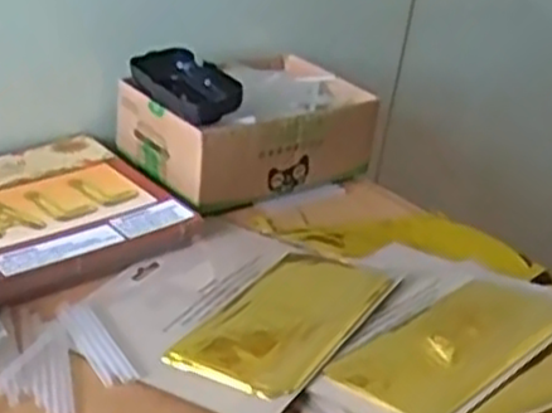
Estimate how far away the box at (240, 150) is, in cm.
75.7
